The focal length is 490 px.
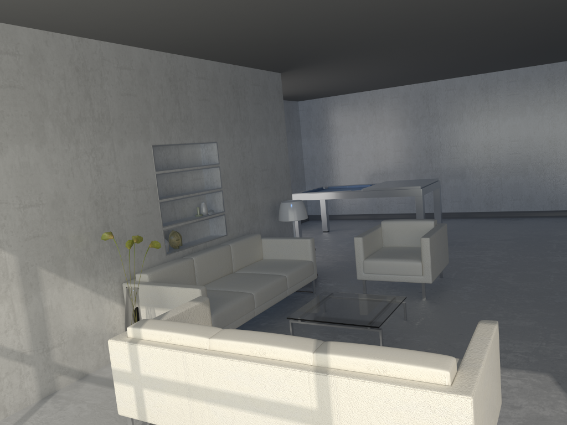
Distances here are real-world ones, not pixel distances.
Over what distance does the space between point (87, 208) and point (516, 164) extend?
7.19 m

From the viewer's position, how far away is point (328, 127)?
32.5 feet

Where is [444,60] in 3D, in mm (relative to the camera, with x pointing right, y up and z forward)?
(2123, 2007, 6460)

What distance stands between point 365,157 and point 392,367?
7.97 m

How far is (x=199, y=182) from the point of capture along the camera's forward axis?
16.9 ft

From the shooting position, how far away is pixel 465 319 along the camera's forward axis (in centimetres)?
405

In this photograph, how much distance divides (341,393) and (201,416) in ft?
2.63

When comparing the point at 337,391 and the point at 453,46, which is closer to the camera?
the point at 337,391

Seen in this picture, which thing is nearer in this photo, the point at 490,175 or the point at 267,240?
the point at 267,240

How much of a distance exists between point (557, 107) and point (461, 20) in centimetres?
462

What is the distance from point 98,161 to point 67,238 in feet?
2.11

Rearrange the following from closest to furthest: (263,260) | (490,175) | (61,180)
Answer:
(61,180) → (263,260) → (490,175)

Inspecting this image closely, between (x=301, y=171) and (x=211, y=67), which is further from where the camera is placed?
(x=301, y=171)

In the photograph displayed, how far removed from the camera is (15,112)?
322cm

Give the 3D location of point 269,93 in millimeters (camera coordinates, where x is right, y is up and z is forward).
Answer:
(-173, 1461, 6011)

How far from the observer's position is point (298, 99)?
983 centimetres

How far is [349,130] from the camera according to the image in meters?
9.72

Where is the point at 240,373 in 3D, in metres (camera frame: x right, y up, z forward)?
(-0.20, -0.74, 2.24)

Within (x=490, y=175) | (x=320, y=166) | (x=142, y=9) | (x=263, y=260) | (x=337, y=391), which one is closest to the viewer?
(x=337, y=391)

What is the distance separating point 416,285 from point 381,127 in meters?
4.91

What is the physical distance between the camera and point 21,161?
128 inches

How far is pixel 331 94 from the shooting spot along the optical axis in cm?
948

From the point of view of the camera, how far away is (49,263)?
11.2ft
